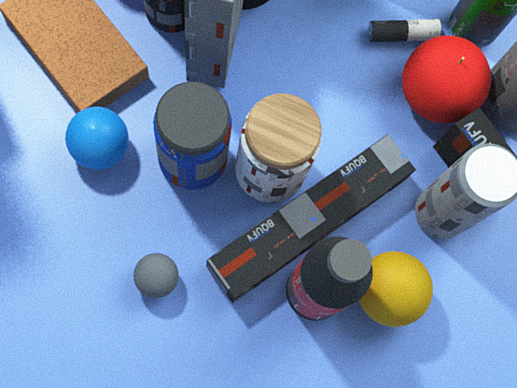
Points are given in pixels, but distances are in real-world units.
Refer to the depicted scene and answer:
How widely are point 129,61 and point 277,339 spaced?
29.3 centimetres

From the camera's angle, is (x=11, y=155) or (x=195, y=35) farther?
(x=11, y=155)

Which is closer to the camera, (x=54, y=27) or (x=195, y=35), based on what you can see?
(x=195, y=35)

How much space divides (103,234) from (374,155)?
26.0 cm

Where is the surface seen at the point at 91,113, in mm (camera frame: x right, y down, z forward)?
(-148, -71, 676)

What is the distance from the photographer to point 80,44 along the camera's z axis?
720 mm

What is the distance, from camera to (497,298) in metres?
0.718

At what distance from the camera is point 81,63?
0.716m

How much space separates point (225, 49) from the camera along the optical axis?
26.24 inches

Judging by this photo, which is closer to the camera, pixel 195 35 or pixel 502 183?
pixel 502 183

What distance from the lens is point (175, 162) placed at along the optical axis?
643mm

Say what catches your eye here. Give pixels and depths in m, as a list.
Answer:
- battery [403, 30]: 0.759 m
- jar [192, 134]: 0.613 m

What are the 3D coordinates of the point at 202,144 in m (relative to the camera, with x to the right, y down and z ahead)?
(-0.045, -0.040, 0.612)

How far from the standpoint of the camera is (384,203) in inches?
28.85

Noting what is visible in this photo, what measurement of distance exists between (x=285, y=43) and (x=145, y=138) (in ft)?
0.563

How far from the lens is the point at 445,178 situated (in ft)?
2.111

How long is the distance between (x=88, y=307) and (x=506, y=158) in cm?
38.1

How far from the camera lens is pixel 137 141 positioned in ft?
2.389
